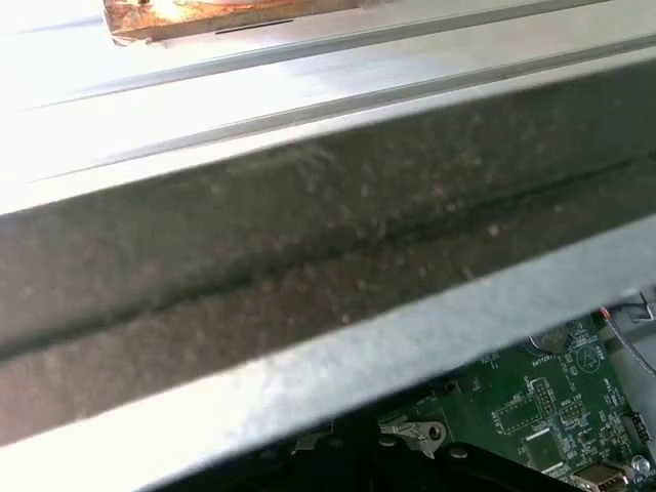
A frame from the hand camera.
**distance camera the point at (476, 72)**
23.8 centimeters

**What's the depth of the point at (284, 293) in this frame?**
2.7 centimeters

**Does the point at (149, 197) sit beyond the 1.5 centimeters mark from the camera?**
Yes

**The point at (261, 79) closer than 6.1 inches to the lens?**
No

